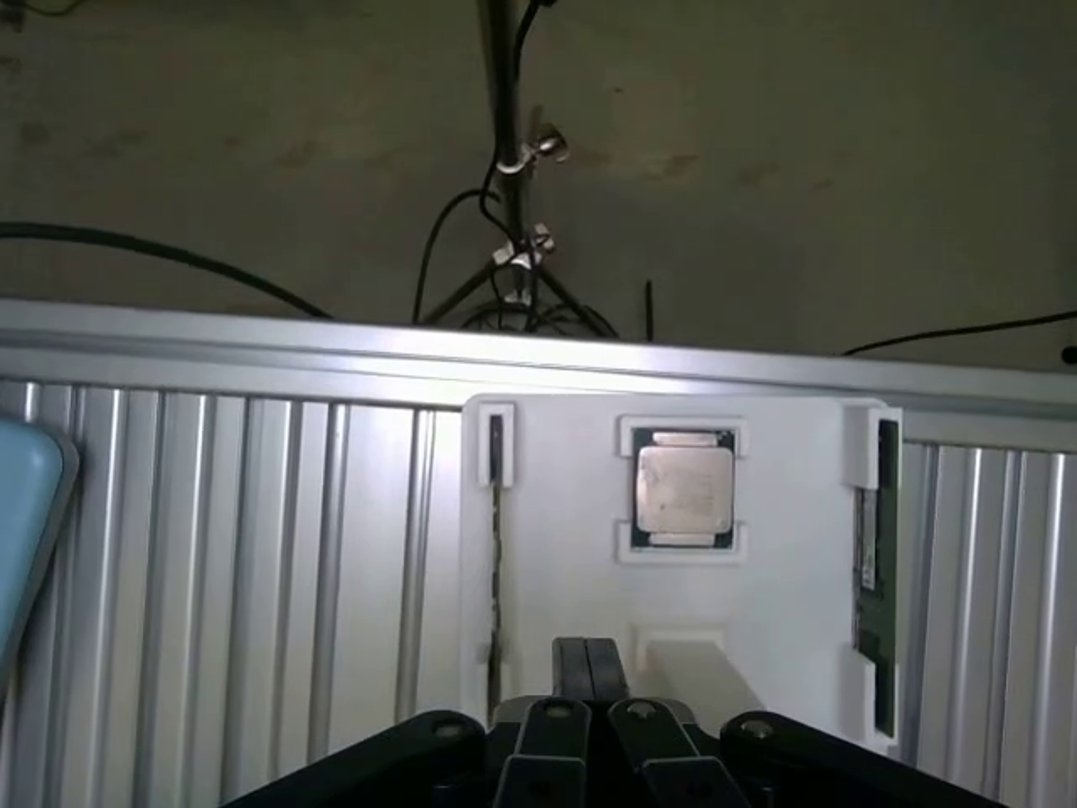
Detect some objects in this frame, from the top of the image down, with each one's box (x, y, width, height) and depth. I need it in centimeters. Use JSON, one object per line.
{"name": "black tripod stand", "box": [414, 0, 197, 335], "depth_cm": 55.1}
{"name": "black cable", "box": [459, 301, 110, 34], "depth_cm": 106.4}
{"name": "black cable", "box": [522, 305, 48, 32], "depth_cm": 111.1}
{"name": "white plastic tray", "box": [461, 396, 439, 351], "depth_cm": 30.1}

